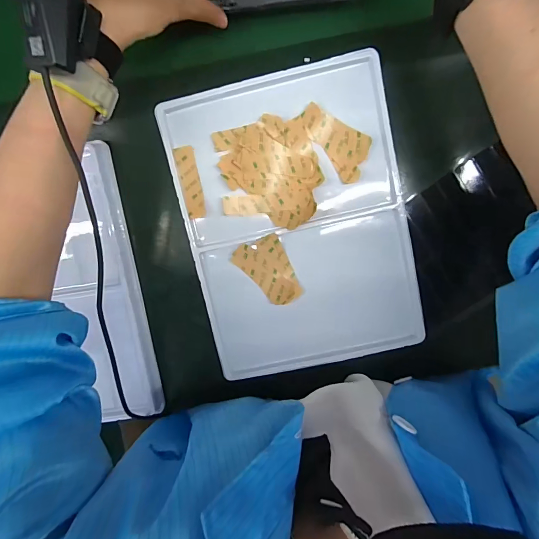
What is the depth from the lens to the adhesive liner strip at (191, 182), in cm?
39.1
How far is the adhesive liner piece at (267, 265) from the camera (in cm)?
39.9
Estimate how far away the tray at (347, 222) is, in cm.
39.6
